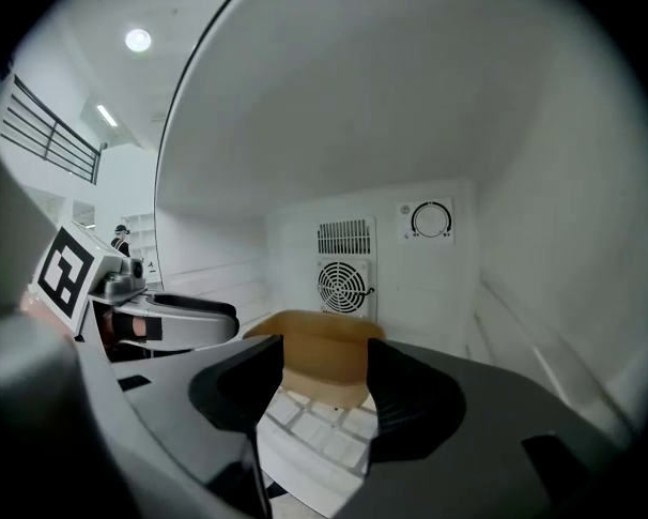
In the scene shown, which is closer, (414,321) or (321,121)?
(321,121)

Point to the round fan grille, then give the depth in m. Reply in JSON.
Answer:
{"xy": [345, 287], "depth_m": 0.228}

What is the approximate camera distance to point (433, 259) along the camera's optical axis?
16.8cm

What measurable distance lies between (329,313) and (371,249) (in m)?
0.126

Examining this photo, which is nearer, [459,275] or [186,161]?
[186,161]

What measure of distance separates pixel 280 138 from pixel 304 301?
262 millimetres

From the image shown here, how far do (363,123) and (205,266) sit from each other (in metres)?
0.279

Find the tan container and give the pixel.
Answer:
(325, 337)

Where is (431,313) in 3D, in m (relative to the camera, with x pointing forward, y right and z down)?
(0.175, 0.133, 0.066)

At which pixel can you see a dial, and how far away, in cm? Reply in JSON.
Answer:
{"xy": [430, 220], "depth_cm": 16.5}

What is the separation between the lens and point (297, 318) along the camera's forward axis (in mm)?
184

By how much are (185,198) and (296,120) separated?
0.183m

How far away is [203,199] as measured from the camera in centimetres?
18.0

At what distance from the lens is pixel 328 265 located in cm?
24.5

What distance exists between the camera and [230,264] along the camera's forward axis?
0.871 feet

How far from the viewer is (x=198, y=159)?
3.65 inches

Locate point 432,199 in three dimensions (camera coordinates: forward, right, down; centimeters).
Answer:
(15.9, 12.3, -6.8)

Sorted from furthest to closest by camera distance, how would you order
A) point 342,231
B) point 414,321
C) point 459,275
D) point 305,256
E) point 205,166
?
1. point 305,256
2. point 342,231
3. point 414,321
4. point 459,275
5. point 205,166

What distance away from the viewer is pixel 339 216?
0.764 ft

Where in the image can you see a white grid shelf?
(309, 420)

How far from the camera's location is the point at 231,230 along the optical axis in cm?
26.4
